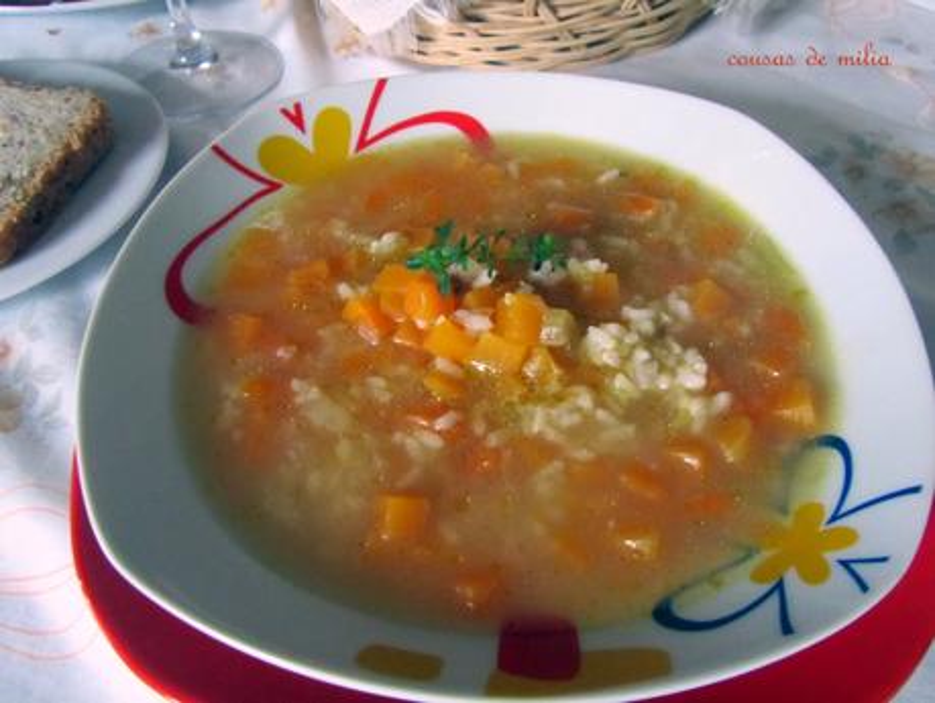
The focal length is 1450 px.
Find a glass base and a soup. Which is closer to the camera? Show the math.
Glass base: pixel (212, 78), depth ≈ 57.3 cm
Soup: pixel (504, 380), depth ≈ 41.8 cm
Comparison: 41.8 < 57.3
Closer: soup
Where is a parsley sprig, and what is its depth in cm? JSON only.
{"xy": [485, 253], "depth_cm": 43.9}
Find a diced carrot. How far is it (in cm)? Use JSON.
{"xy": [498, 355], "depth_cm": 41.6}
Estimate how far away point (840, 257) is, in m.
0.436
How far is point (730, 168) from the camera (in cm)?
48.2
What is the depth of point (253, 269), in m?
0.463
